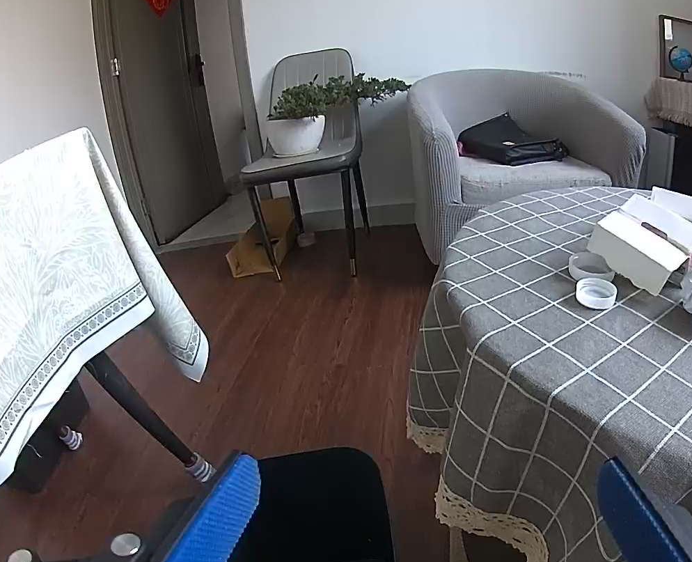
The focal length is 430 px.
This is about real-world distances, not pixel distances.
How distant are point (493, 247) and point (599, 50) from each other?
161.6 cm

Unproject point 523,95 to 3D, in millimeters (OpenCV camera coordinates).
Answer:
(637, -731, 1425)

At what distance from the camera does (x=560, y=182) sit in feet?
3.649

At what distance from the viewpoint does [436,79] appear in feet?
4.729

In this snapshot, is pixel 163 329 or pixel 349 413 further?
pixel 349 413

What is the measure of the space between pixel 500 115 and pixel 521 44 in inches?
13.68

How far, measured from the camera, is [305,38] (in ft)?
5.259

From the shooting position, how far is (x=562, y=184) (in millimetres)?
1114

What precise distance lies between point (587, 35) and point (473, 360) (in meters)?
1.754

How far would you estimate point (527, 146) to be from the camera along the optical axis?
1.246 metres

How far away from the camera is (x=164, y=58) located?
2.226m

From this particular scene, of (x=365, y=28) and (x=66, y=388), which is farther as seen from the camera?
(x=365, y=28)

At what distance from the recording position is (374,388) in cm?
99.7

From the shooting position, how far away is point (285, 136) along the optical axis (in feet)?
4.800

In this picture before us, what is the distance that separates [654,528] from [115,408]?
1337 mm

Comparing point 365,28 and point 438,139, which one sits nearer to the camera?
point 438,139

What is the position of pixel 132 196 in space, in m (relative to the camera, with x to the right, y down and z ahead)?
(-1.204, -0.496, 2.157)
